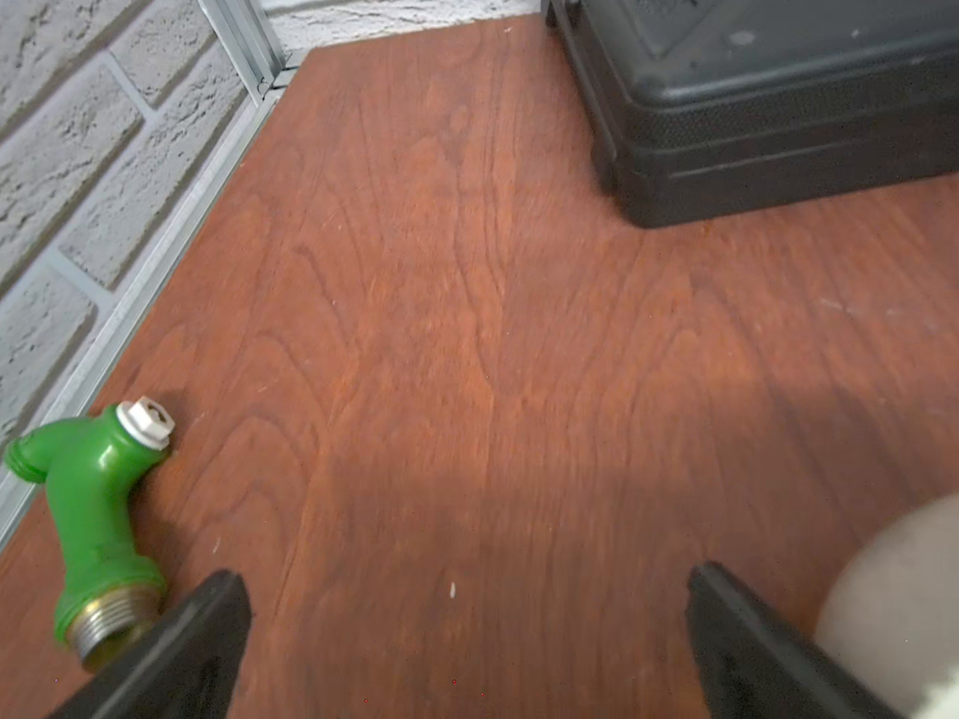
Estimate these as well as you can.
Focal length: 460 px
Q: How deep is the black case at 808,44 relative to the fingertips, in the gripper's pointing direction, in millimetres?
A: About 109 mm.
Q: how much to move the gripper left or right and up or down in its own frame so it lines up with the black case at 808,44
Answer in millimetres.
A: 110 mm to the right, then 95 mm up.
